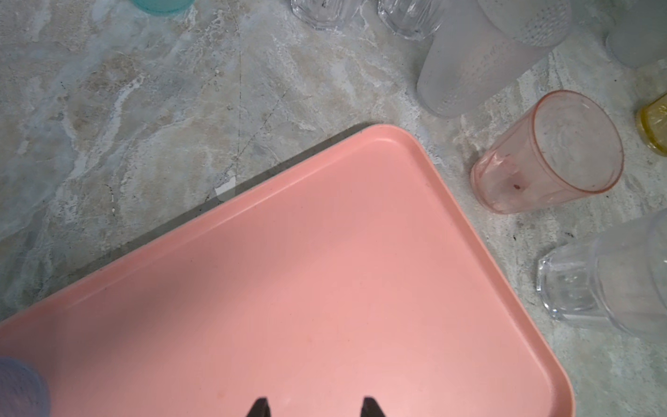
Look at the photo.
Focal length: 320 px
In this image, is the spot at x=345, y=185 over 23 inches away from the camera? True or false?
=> false
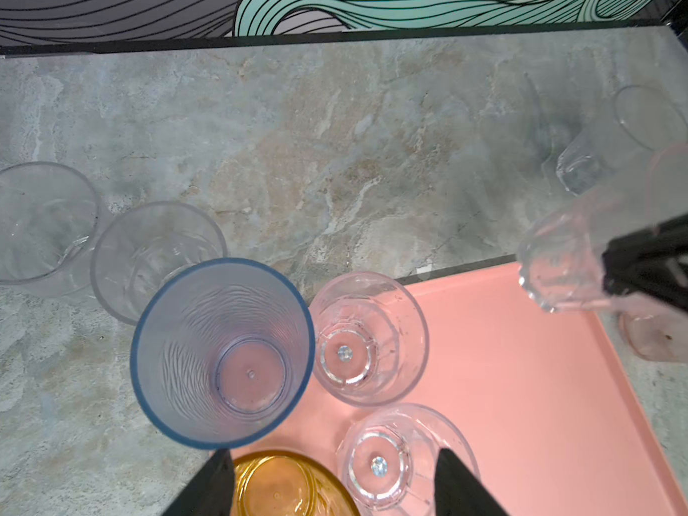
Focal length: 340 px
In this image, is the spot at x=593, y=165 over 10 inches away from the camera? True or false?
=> true
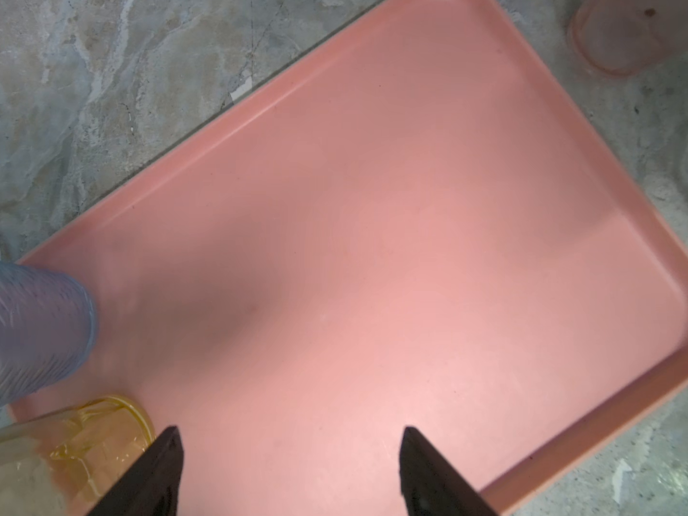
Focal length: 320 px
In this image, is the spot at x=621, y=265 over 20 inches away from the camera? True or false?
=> false
